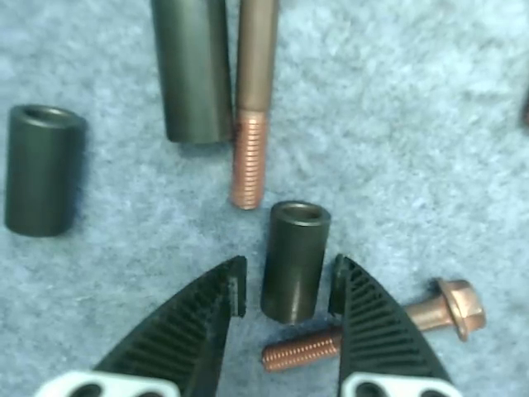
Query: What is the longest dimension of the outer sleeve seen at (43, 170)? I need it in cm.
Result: 3.6 cm
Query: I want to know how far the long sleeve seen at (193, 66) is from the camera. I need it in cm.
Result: 8.7 cm
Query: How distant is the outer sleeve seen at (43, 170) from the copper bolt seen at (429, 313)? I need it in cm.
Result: 12.0 cm
